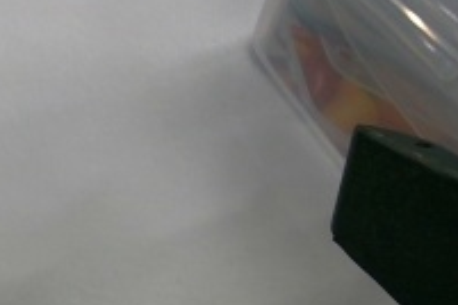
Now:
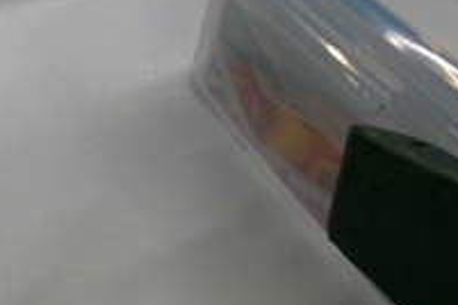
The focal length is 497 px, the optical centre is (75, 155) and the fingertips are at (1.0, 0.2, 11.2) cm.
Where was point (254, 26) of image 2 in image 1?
out of view
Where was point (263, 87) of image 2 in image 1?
[329, 57]
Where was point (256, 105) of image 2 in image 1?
[319, 76]
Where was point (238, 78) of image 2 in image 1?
[302, 48]
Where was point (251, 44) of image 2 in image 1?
[322, 12]
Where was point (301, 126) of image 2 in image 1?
[367, 97]
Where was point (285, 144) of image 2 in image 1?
[347, 116]
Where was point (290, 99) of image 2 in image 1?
[359, 69]
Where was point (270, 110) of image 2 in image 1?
[334, 81]
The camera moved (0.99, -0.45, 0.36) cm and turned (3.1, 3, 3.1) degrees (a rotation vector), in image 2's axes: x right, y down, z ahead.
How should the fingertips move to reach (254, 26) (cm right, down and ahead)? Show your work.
In image 1: out of view, so can't triangulate
Estimated depth ≈ 13.3 cm
Right of the camera = (x - centre x) × depth / focal length = (254 - 75) × 13.3 / 497 = 4.8 cm
Down from the camera = (y - centre y) × depth / focal length = (26 - 155) × 13.3 / 497 = -3.5 cm
Offset = (right, down, depth) - fingertips = (4.8, -3.5, 13.3) - (1.0, 0.2, 11.2) = (3.8, -3.7, 2.1) cm
Would the fingertips close on that exact spot? no
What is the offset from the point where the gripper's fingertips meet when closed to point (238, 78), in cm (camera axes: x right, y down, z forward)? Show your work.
In image 1: (302, 48)
Lens distortion: small
Corrected for the turn = (302, 48) rotated by (-3.1, -3, -3.1) degrees = (264, 67)
Shift in x = 264 - 238 = 26 px
Pixels from centre = 264 - 75 = 189 px
Depth = (focal length × move right - pixels from centre × move ahead) / shift = (497 × 0.99 - 189 × 0.36) / 26 = (492.03 - 68.04) / 26 = 423.99 / 26 = 16.3 cm
Right of the camera = (x - centre x) × depth / focal length = (238 - 75) × 16.3 / 497 = 5.3 cm
Down from the camera = (y - centre y) × depth / focal length = (78 - 155) × 16.3 / 497 = -2.5 cm
Offset = (right, down, depth) - fingertips = (5.3, -2.5, 16.3) - (1.0, 0.2, 11.2) = (4.3, -2.7, 5.1) cm
Would the fingertips close on that exact spot? no
